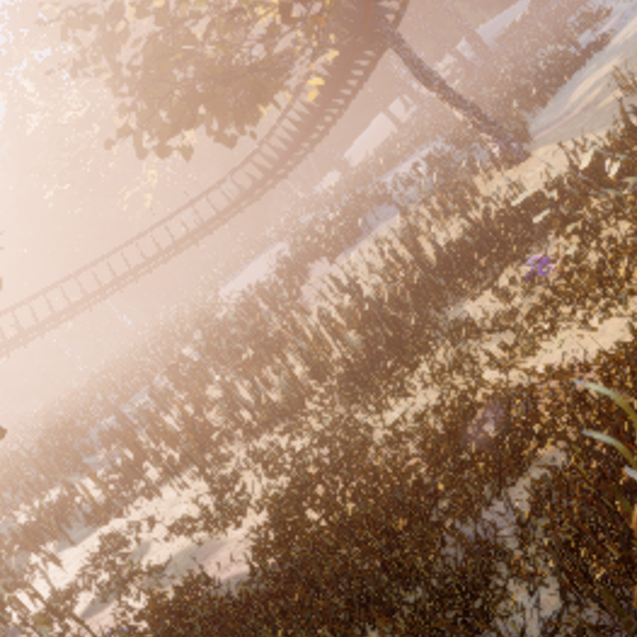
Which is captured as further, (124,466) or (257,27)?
(257,27)

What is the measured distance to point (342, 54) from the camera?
28978mm

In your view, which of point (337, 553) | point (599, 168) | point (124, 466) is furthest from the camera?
point (124, 466)

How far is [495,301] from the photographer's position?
16.6 metres

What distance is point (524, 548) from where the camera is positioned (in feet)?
23.5

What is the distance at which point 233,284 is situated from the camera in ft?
169

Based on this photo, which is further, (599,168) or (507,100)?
(507,100)

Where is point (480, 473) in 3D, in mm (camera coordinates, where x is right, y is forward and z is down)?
(1913, 9023, 1843)

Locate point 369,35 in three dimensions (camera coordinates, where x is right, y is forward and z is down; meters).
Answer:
(1.77, 27.29, -9.70)

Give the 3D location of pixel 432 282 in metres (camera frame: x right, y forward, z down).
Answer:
(2.60, 17.70, -0.78)

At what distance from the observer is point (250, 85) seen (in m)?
24.5

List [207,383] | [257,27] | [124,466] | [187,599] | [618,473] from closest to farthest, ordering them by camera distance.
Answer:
[618,473] → [187,599] → [124,466] → [207,383] → [257,27]

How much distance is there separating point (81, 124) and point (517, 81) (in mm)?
28417

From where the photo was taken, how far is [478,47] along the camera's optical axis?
254ft

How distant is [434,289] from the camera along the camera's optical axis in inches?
738

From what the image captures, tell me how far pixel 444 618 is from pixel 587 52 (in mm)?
35467

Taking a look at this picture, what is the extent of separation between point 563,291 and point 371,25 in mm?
16030

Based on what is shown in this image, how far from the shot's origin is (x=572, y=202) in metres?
18.5

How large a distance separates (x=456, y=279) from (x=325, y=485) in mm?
8179

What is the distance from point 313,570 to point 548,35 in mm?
55107

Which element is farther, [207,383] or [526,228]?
[207,383]

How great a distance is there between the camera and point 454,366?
14.4 meters

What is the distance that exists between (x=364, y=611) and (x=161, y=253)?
34.4m
